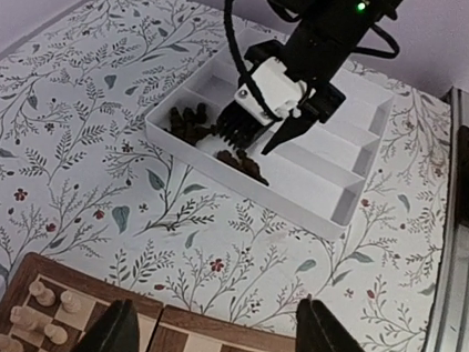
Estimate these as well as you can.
need to line the fingers up with the white tray located at [316, 172], which way, left or right? Answer in JSON. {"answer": "right"}
How far must I push the gripper forward so the fingertips line up with the board located at [98, 294]? (in millimeters) A rough figure will do. Answer in JSON. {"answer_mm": 149}
550 mm forward along the gripper axis — would that still leave it short of the white tray located at [316, 172]? Answer in JSON. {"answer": false}
State the lateral offset of the board located at [98, 294] with respect to the gripper tips. (in millimeters) A rough figure will do. Answer in JSON. Count right as positive. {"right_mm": -108}
